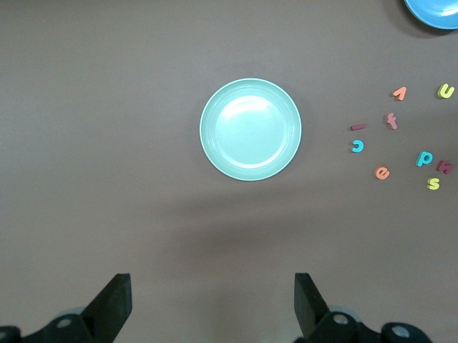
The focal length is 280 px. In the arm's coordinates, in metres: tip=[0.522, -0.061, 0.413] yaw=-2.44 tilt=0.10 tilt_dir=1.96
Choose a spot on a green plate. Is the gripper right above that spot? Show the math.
Green plate: at (250, 121)
Going straight down, the gripper lands at: (232, 168)
Offset right in the picture ≈ 0.038 m
Offset up in the picture ≈ 0.093 m
Picture right, in the arm's axes = (cos(yaw), sin(yaw)) = (cos(-2.44), sin(-2.44)) = (-0.764, -0.645)
Picture up, in the arm's axes = (-sin(yaw), cos(yaw)) = (0.645, -0.764)
Move = offset right * picture right + offset up * picture up = 0.038 * (-0.764, -0.645) + 0.093 * (0.645, -0.764) = (0.031, -0.096) m
Goal = tip + move = (0.522, -0.061) + (0.031, -0.096) = (0.553, -0.157) m
Distance to move = sqrt(0.031^2 + (-0.096)^2) = 0.101 m
Lined up (within 0.02 m)? 0.101 >= 0.02, so no
